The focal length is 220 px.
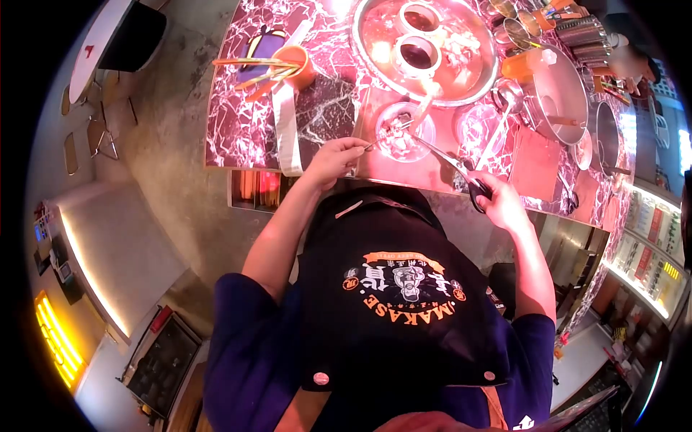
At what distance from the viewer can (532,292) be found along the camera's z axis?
313mm

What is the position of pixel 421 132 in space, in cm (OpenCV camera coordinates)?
(14.1, -21.3, 49.8)

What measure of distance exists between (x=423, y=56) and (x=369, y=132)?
0.307 meters

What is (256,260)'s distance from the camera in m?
0.356

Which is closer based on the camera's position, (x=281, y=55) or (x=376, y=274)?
(x=376, y=274)

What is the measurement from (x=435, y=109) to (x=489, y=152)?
0.203 metres

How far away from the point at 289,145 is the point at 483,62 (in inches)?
25.91

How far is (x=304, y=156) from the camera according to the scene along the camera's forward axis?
0.524 metres

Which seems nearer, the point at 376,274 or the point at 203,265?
the point at 376,274

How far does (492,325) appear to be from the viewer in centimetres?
23.0

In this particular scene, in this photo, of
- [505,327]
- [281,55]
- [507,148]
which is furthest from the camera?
[507,148]

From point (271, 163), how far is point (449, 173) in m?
0.476

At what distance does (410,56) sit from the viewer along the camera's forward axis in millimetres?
497

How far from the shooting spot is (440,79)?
55.4 centimetres

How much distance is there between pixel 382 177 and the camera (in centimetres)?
56.9

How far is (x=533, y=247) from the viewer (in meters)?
0.309

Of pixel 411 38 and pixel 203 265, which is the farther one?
pixel 203 265

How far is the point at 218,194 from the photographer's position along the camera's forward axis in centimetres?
126.0

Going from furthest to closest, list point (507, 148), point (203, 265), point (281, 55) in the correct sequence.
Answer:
point (203, 265) > point (507, 148) > point (281, 55)

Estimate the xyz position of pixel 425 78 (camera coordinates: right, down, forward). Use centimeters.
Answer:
(17.3, -39.3, 50.7)

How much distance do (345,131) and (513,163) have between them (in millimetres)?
530

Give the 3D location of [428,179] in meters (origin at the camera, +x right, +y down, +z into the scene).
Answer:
(0.172, -0.107, 0.567)

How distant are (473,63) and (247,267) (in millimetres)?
816
